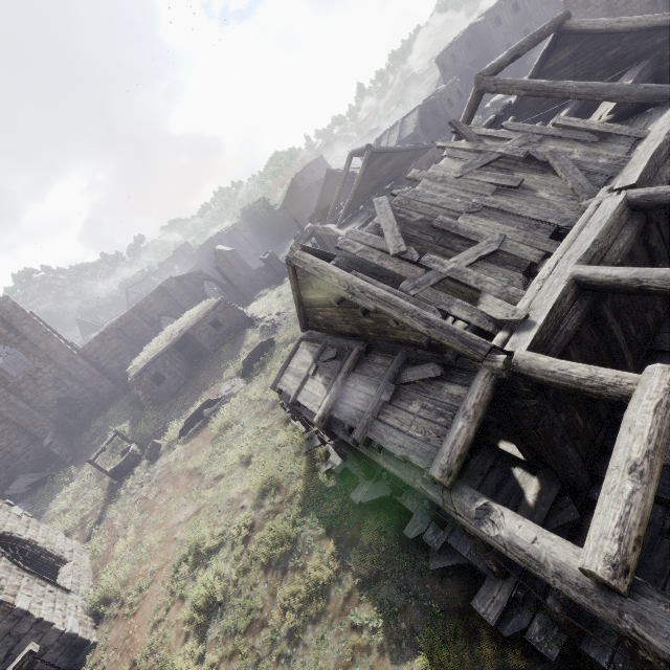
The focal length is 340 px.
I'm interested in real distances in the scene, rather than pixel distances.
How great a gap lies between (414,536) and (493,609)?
215cm

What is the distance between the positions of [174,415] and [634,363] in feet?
73.2

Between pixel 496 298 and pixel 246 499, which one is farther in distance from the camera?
pixel 246 499

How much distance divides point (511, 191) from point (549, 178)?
36.1 inches

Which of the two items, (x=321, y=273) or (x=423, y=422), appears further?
(x=321, y=273)

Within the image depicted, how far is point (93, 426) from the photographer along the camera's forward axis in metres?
25.7

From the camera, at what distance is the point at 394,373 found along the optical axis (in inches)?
307

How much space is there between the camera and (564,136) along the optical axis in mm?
8844

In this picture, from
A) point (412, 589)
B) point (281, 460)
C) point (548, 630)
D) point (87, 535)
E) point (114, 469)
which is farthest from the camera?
point (114, 469)

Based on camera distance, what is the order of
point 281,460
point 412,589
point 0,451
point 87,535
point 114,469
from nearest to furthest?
point 412,589, point 281,460, point 87,535, point 114,469, point 0,451

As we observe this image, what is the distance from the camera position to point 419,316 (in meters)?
6.67

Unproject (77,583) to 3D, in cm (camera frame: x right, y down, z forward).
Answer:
(-982, 950, 1280)

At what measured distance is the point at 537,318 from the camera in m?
5.96

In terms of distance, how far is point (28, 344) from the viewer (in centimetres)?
2566

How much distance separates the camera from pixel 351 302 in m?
8.09

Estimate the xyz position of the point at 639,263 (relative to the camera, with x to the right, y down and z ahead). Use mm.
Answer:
(6365, -1501, 7012)

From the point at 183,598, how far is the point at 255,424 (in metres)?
7.28

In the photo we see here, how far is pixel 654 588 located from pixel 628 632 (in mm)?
524

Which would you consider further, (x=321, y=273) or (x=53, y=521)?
(x=53, y=521)

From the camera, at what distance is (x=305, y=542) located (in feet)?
32.4

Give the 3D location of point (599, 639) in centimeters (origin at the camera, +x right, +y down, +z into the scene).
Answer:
(354, 407, 449)

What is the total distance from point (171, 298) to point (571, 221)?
104 feet

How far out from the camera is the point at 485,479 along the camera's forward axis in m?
7.75
